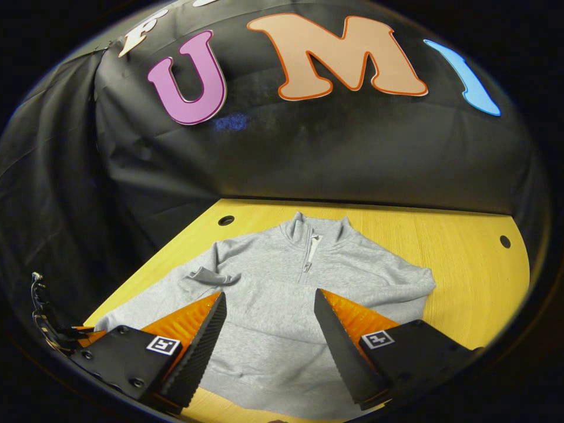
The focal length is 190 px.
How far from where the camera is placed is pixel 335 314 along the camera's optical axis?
0.102m

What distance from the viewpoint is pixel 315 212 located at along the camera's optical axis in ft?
1.772

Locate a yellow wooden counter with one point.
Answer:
(472, 264)

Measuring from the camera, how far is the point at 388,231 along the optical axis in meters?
0.408

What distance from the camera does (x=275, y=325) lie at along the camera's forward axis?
24.4cm

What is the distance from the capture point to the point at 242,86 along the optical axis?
1.219 ft

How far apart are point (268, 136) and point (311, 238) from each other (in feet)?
1.031

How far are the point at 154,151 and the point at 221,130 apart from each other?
11.02 inches

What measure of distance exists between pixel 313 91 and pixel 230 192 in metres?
0.458

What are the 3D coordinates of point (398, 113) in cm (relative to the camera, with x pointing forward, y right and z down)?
(31.8, 27.4, -25.6)

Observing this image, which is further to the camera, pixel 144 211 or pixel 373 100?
pixel 144 211

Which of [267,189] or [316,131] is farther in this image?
[267,189]

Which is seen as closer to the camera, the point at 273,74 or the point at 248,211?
the point at 273,74

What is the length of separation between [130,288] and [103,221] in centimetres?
52.4

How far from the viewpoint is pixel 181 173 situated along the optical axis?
1.947 feet

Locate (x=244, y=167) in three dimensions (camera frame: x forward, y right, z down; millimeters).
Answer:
(548, -112, -150)

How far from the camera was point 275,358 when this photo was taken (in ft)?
0.636

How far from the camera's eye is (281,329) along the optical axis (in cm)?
23.5
